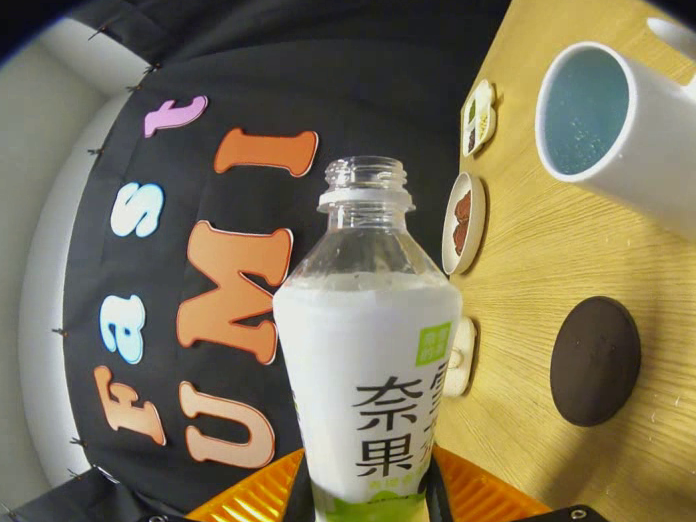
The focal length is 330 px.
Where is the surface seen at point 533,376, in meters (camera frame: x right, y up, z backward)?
(0.212, -0.144, -0.309)

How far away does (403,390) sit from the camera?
0.084 metres

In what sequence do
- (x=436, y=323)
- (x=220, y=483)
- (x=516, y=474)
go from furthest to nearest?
(x=220, y=483) > (x=516, y=474) > (x=436, y=323)

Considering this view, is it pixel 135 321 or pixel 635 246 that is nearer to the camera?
pixel 635 246

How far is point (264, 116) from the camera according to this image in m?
0.849

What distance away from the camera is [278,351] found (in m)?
0.711

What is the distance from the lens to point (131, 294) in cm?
80.1

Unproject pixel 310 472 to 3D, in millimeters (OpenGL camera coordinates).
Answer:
(-16, -91, -100)

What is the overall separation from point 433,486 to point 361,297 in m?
0.090

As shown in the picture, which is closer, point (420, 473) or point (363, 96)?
point (420, 473)

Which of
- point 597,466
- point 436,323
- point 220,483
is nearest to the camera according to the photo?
point 436,323

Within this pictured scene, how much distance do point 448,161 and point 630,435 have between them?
75.2 cm

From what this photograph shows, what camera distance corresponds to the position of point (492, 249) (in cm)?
48.6

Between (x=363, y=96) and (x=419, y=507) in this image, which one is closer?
(x=419, y=507)

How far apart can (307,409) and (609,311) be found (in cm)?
26.1

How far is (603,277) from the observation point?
233 mm

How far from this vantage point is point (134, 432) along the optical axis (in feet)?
2.418

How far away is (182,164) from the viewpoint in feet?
2.793

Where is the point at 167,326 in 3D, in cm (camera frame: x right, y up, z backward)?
(-48.4, -17.9, -76.4)

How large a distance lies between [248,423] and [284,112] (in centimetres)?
96.5

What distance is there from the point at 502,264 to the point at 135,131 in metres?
1.288

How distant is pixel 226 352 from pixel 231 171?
53.5 cm

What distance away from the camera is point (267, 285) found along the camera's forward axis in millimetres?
731
